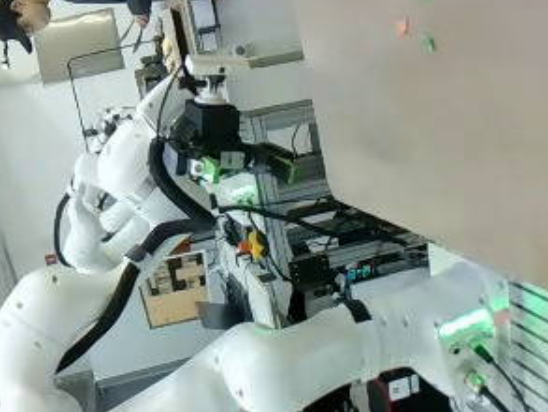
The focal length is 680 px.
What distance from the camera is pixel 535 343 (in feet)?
2.71

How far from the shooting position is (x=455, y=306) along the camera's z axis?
907 mm

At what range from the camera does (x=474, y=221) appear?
656 millimetres

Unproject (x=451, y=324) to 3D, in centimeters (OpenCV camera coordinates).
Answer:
(24.3, 15.8, 89.7)

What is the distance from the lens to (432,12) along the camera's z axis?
62.5 centimetres

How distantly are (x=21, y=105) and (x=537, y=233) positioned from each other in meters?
6.58

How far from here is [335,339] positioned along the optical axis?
87.5cm

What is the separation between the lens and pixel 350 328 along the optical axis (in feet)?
2.91

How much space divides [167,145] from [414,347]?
16.72 inches

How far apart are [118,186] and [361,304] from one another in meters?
0.37

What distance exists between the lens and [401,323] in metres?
0.90

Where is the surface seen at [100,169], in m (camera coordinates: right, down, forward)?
(-0.231, -0.051, 0.888)

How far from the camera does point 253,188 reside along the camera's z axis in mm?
2441

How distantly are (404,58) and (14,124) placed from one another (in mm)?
6364

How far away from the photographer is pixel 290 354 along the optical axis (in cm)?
84.2

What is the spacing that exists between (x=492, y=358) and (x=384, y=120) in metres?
0.36

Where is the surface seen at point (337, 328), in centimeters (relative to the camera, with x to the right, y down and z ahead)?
(8.5, 16.0, 88.5)
